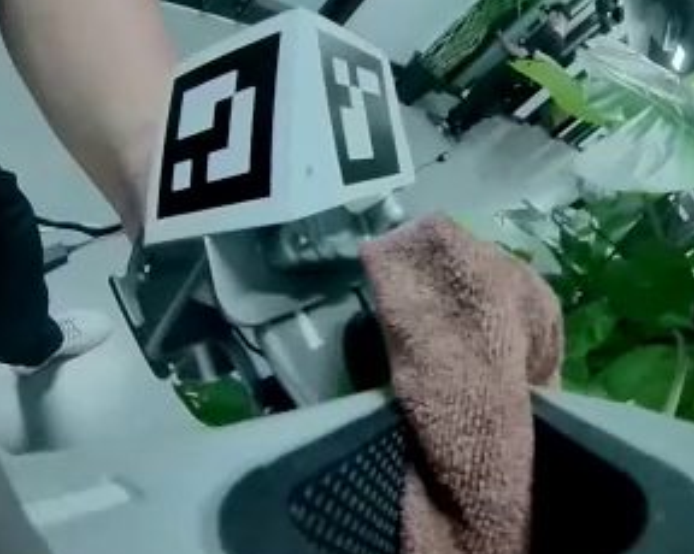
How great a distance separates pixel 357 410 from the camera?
0.095m

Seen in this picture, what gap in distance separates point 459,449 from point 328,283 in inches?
2.96

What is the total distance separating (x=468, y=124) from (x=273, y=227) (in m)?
3.603

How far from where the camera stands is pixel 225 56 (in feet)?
0.354

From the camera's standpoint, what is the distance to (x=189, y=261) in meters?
0.119

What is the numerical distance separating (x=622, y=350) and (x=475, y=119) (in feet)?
11.105

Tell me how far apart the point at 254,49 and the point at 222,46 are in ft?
0.054

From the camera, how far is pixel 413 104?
3096 mm

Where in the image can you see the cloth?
[451, 429]

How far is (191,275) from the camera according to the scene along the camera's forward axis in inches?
4.68

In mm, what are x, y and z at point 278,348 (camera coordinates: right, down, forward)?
(-21, 22, 119)

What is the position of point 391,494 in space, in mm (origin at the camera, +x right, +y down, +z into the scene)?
(9, 58, 94)

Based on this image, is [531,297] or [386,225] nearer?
[531,297]

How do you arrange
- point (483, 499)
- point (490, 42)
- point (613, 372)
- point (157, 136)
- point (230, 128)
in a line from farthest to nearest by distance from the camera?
point (490, 42), point (613, 372), point (157, 136), point (230, 128), point (483, 499)

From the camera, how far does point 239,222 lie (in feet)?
0.329

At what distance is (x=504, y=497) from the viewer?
0.078m

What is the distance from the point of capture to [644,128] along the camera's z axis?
163 millimetres

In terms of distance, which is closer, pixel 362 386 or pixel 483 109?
pixel 362 386
